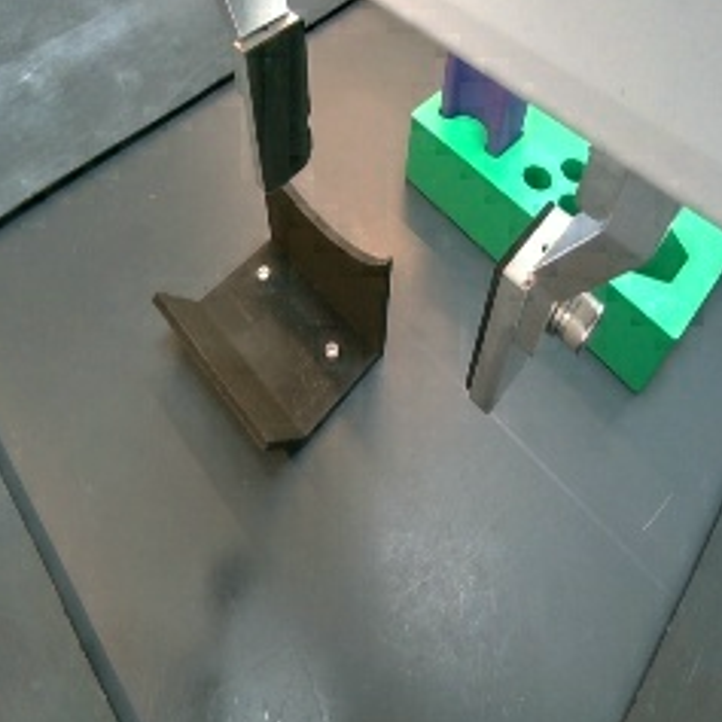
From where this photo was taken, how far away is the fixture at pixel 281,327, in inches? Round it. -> In camera coordinates, the fixture at pixel 281,327 has a depth of 14 in.
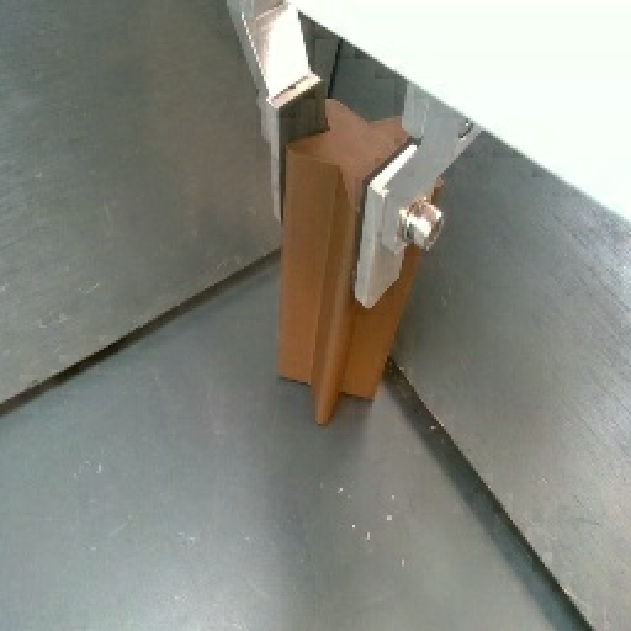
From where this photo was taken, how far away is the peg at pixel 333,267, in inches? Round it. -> In camera coordinates, the peg at pixel 333,267 has a depth of 6 in.
